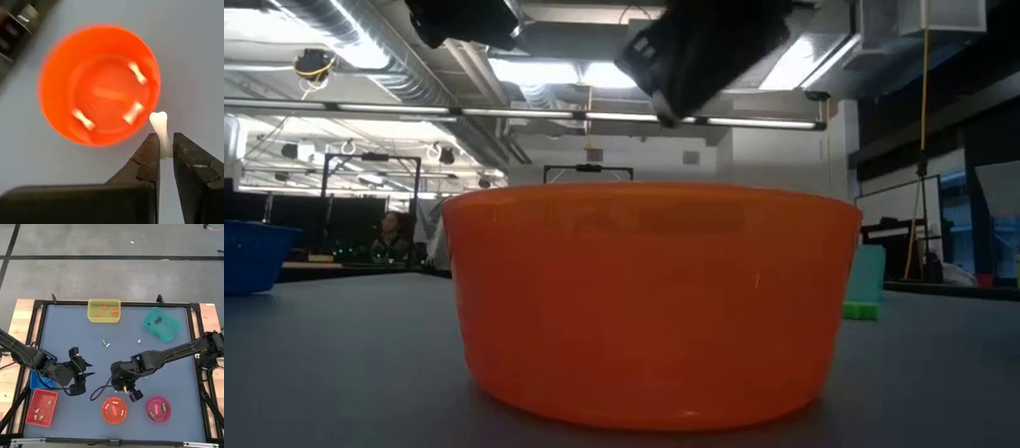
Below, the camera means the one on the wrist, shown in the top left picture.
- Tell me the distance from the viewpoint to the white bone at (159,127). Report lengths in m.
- 0.102m.
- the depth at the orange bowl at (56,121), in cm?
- 20.5cm.
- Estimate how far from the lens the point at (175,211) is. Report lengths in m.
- 0.201m.
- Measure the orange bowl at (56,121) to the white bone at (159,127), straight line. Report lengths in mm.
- 128mm.
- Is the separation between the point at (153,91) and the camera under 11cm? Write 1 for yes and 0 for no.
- 0
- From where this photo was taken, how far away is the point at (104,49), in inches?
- 9.1in.
